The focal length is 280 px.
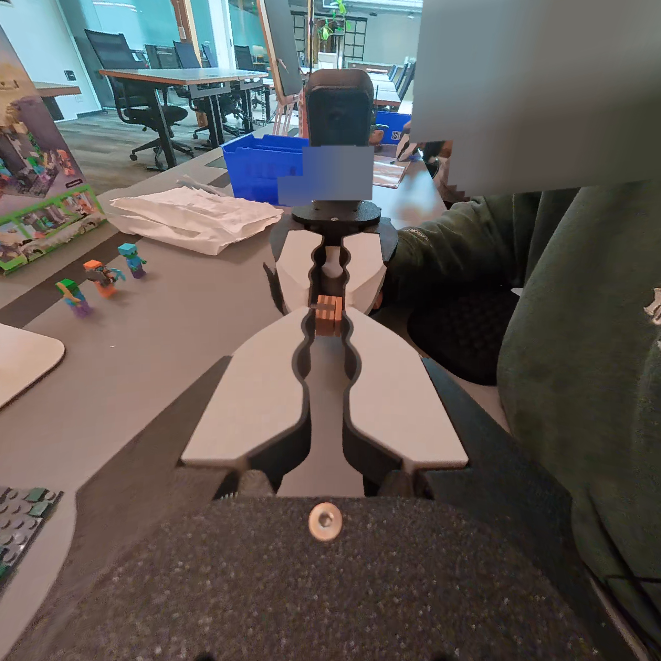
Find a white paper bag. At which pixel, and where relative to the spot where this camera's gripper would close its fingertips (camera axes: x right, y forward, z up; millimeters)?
(200,214), offset (-201, 288, 171)

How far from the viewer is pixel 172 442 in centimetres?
6.6

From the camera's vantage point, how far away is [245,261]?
0.427 meters

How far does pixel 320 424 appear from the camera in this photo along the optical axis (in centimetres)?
24.3

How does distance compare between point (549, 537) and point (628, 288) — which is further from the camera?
point (628, 288)

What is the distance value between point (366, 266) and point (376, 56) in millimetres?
6503

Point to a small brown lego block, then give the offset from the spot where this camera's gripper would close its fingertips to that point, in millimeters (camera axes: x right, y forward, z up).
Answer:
(326, 318), offset (-1, -4, -3)

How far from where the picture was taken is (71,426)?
0.227 meters

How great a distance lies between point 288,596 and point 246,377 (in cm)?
5.5

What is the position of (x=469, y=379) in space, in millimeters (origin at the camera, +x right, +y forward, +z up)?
(144, 287, -51)

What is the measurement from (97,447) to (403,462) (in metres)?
0.257

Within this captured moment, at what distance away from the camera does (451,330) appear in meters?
0.316

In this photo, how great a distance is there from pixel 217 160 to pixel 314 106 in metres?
0.849

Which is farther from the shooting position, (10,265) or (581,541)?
(10,265)

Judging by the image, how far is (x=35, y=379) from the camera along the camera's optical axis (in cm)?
25.2

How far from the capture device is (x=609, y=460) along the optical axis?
0.564 ft

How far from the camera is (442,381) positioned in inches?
3.37

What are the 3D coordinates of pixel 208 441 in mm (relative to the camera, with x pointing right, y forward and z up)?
(-29, 66, -26)

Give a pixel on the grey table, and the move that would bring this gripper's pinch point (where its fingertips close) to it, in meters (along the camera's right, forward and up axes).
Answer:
[161,357], offset (-0.171, 0.139, -0.037)

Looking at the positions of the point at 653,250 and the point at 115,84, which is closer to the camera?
the point at 653,250
